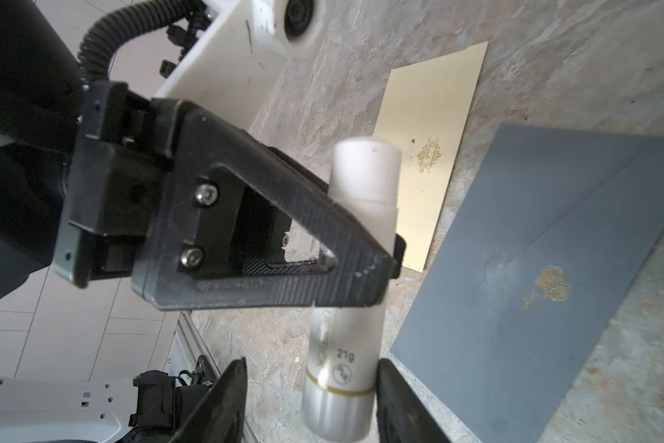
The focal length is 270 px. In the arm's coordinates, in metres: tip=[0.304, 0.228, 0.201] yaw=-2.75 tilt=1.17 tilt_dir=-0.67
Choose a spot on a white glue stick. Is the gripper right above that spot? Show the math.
White glue stick: pixel (339, 378)
Going straight down, the gripper lands at: (485, 370)
Offset right in the image ≈ 0.017 m (as if seen from straight overhead; perspective puts the point's pixel left of the landing spot)
Offset up in the image ≈ 0.000 m
Image right, in the arm's axes = (cos(yaw), sin(yaw)) = (cos(-2.75), sin(-2.75)) = (-0.924, -0.382)
Image up, in the arm's axes = (-sin(yaw), cos(yaw)) = (0.382, -0.924)
Move = offset right × image right + offset up × image up = 0.017 × (-0.924, -0.382) + 0.000 × (0.382, -0.924) = (-0.016, -0.006) m
Goal = tip + move = (0.304, 0.228) + (-0.016, -0.006) = (0.288, 0.222) m
Length of the move = √((-0.016)² + (-0.006)²) = 0.017 m
Lined up (within 0.02 m)? 0.017 < 0.02, so yes
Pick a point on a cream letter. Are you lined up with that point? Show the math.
Cream letter: pixel (428, 130)
Going straight down, the gripper lands at: (485, 370)
Offset right in the image ≈ 0.008 m (as if seen from straight overhead; perspective puts the point's pixel left of the landing spot)
Offset up in the image ≈ 0.214 m
Image right, in the arm's axes = (cos(yaw), sin(yaw)) = (cos(-2.75), sin(-2.75)) = (-0.924, -0.382)
Image up, in the arm's axes = (-sin(yaw), cos(yaw)) = (0.382, -0.924)
Move = offset right × image right + offset up × image up = 0.008 × (-0.924, -0.382) + 0.214 × (0.382, -0.924) = (0.074, -0.201) m
Goal = tip + move = (0.304, 0.228) + (0.074, -0.201) = (0.378, 0.027) m
Length of the move = √(0.074² + (-0.201)²) = 0.214 m
Lined up (within 0.02 m)? 0.214 ≥ 0.02, so no
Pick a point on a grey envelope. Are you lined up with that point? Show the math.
Grey envelope: pixel (536, 295)
Going straight down, the gripper lands at: (485, 370)
Offset right in the image ≈ 0.046 m
Offset up in the image ≈ 0.044 m
Image right, in the arm's axes = (cos(yaw), sin(yaw)) = (cos(-2.75), sin(-2.75)) = (-0.924, -0.382)
Image up, in the arm's axes = (-sin(yaw), cos(yaw)) = (0.382, -0.924)
Move = offset right × image right + offset up × image up = 0.046 × (-0.924, -0.382) + 0.044 × (0.382, -0.924) = (-0.026, -0.058) m
Goal = tip + move = (0.304, 0.228) + (-0.026, -0.058) = (0.278, 0.170) m
Length of the move = √((-0.026)² + (-0.058)²) = 0.064 m
Lined up (within 0.02 m)? 0.064 ≥ 0.02, so no
